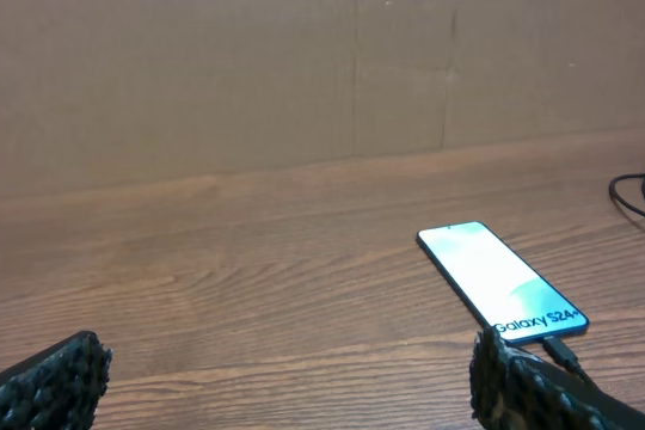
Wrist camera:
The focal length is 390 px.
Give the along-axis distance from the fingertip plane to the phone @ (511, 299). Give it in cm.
19cm
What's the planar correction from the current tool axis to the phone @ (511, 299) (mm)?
183mm right, 133mm down
